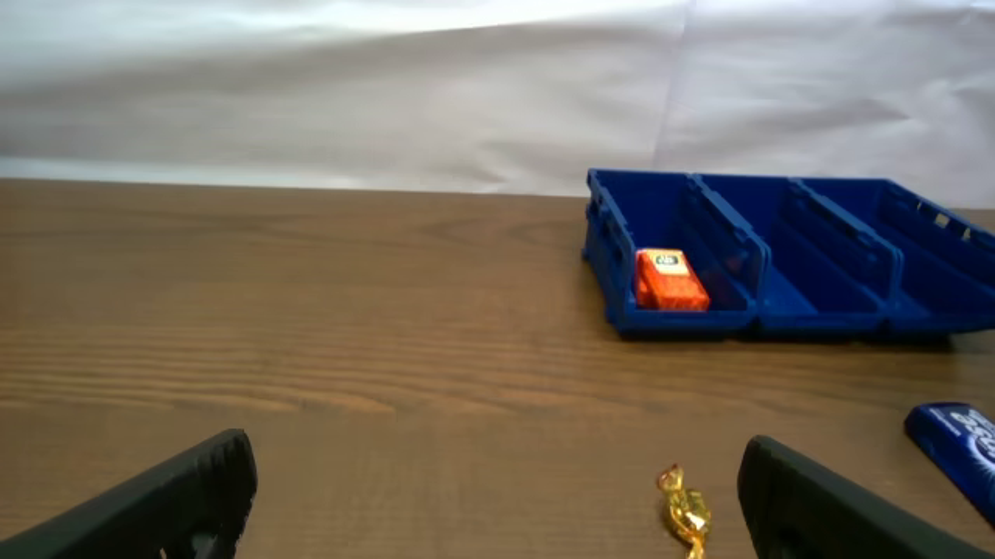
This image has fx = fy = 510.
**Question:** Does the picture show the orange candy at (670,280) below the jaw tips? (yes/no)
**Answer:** no

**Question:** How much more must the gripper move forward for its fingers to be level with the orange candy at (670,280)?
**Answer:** 27.7 cm

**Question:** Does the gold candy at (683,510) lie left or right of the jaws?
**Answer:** right

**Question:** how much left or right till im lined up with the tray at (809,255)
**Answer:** 26.1 cm to the right

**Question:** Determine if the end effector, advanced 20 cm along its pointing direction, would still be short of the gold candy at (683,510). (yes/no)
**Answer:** no

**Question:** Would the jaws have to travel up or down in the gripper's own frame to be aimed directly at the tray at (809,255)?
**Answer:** down

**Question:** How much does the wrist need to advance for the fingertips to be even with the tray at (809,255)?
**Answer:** 34.9 cm

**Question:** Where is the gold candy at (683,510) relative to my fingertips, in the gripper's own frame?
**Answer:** 9.3 cm to the right, then 14.5 cm down, then 11.2 cm forward

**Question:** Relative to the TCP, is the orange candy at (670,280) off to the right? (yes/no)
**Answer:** yes

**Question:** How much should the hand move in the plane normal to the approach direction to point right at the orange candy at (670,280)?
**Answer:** 12.1 cm to the right, then 9.5 cm down

